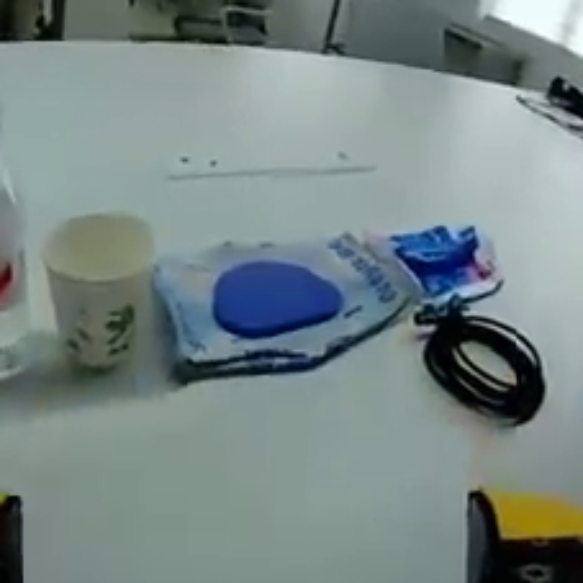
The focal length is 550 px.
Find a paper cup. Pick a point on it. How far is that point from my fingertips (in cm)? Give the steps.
Where the fingertips would meet: pixel (233, 471), depth ≈ 12.4 cm
Paper cup: pixel (101, 255), depth ≈ 31.0 cm
Ahead = object depth - fingertip depth = 31.0 - 12.4 = 18.6 cm
Right of the fingertips ≈ -8.0 cm
Down from the fingertips ≈ -5.4 cm
Straight-line distance = sqrt(ahead^2 + right^2 + down^2) = sqrt(18.6^2 + (-8.0)^2 + (-5.4)^2) = 21.0 cm
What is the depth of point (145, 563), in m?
0.24
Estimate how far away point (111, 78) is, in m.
0.82
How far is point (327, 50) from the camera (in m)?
3.22
